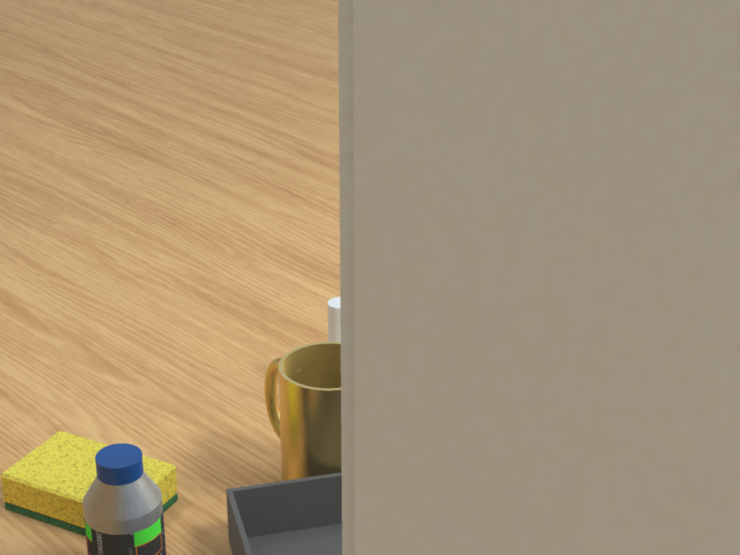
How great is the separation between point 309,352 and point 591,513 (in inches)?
21.70

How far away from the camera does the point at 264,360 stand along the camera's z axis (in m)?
1.239

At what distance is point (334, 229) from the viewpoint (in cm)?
150.7

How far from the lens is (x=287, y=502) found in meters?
0.990

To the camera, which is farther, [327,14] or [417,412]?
[327,14]

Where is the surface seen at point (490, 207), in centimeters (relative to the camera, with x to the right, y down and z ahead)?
(4.0, -2.3, 45.9)

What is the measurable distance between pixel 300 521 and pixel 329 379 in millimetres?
111

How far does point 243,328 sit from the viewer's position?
1295 mm

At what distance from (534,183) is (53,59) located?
5.725 feet

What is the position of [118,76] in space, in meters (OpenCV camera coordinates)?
(-0.362, -0.290, 2.013)

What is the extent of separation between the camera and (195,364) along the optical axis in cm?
123.1

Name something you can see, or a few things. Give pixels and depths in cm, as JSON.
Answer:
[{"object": "bottle", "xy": [123, 506], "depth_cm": 89.1}]

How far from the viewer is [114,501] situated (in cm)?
89.1

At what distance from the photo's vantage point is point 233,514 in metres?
0.950

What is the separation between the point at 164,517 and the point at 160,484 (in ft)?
0.089

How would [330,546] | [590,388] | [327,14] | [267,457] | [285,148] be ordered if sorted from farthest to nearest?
1. [327,14]
2. [285,148]
3. [267,457]
4. [330,546]
5. [590,388]

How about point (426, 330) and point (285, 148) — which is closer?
point (426, 330)

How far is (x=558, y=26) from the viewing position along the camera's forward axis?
1.405 ft
